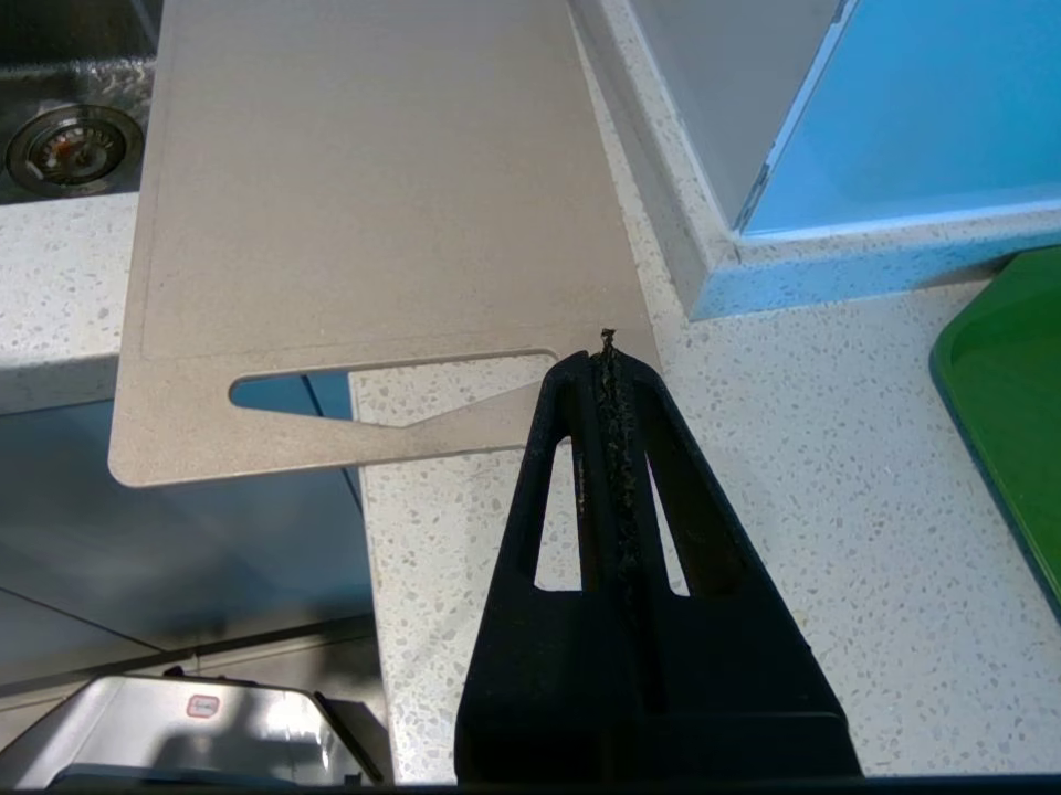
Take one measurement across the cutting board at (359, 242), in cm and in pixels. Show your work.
Real size ≈ 23.4 cm
Opposite edges: (135, 242), (628, 242)
Apparent size = 628 − 135 = 493 px
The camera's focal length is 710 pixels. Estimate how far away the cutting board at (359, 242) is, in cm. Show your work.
Distance from the camera = focal length × real size ÷ apparent size = 710 × 23.4 ÷ 493 = 33.7 cm
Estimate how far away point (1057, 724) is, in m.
0.261
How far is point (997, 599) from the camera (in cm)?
28.3
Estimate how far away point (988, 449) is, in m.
0.306
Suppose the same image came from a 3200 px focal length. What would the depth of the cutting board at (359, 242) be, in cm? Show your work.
Distance from the camera = focal length × real size ÷ apparent size = 3200 × 23.4 ÷ 493 = 151.9 cm
